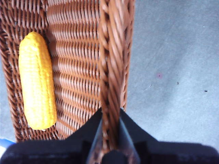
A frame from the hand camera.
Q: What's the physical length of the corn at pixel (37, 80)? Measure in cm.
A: 14.0 cm
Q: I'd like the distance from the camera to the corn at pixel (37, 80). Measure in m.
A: 0.212 m
